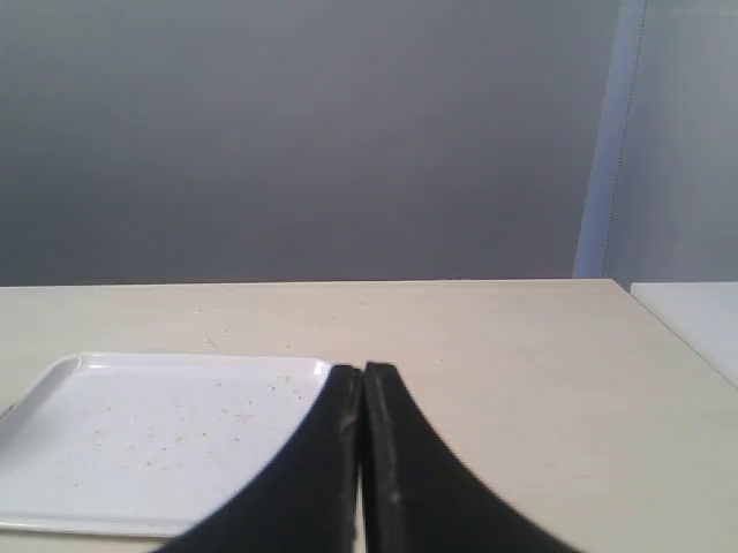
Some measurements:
Check: the spot at pixel x=338, y=357 nearer than 31cm to camera?
Answer: nope
Distance, the spot at pixel x=516, y=62 to the white tray located at x=151, y=438 (cm)?
Answer: It's about 71.6cm.
Let me know the depth of the white tray located at x=151, y=438. Measure in cm.
Answer: 44.3cm or so.
From the camera's point of view, which is nearer: the spot at pixel x=371, y=379 or the spot at pixel x=669, y=457?
Answer: The spot at pixel x=371, y=379 is closer to the camera.
Quick one: depth of the spot at pixel x=338, y=224 (cm)?
Answer: Depth: 94.7cm.
Judging from the image, how far is the spot at pixel x=348, y=136 from the spot at pixel x=338, y=357 (cm)?
Answer: It comes to 44.5cm.
I want to know how far the spot at pixel x=516, y=62 is from the camera. Measure in cm.
Answer: It's about 85.8cm away.
Estimate how far from the lens the spot at pixel x=348, y=136 is. Measure in cm.
Answer: Around 89.1cm.
